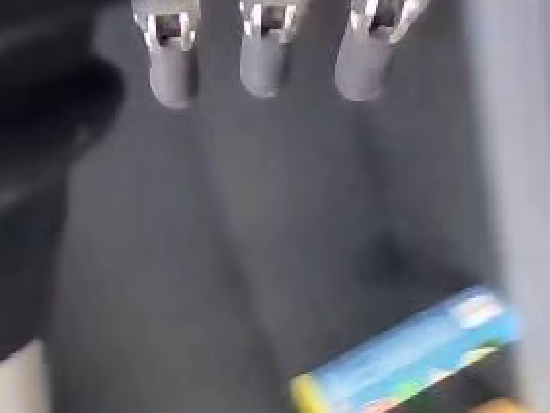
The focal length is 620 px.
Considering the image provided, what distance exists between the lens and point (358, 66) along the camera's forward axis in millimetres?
167

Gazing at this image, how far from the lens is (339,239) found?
713mm

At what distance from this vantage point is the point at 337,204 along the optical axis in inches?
27.44

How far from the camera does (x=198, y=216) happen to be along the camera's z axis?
634 millimetres

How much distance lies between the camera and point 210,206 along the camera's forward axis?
0.637 metres

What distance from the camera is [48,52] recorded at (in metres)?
0.060

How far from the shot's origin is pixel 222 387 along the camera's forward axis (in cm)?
69.8

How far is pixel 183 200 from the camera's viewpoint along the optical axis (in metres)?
0.623
